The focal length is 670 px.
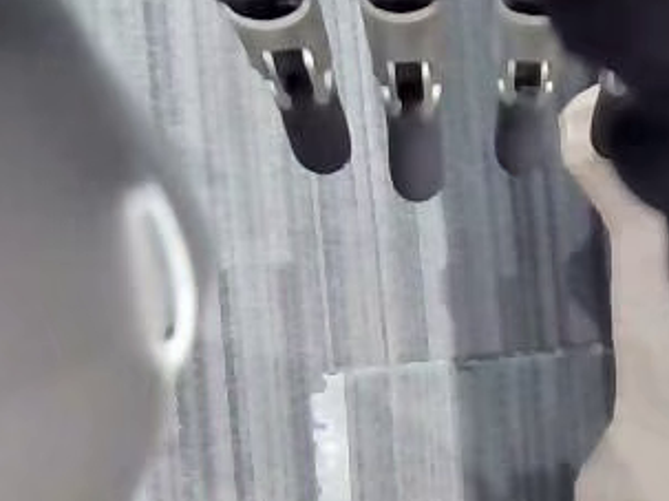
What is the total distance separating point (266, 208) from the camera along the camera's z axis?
601 millimetres

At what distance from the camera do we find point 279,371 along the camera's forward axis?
587 mm

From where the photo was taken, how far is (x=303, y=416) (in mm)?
585

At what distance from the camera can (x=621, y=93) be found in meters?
0.061

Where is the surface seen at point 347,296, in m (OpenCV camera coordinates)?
(0.013, 0.041, 0.603)

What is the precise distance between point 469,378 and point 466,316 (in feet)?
0.190

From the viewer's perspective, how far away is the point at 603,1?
0.056 metres

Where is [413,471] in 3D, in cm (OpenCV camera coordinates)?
(7.1, 19.8, 59.3)

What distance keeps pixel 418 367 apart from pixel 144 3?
38.3 centimetres

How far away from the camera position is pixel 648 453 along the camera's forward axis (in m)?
0.396

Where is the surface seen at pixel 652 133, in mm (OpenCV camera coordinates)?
(30, -11, 59)

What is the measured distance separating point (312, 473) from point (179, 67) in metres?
0.358

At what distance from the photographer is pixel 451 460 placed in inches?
23.61

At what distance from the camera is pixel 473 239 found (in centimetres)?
62.7

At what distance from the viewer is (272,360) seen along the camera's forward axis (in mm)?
586

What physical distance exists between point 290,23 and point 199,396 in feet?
1.572
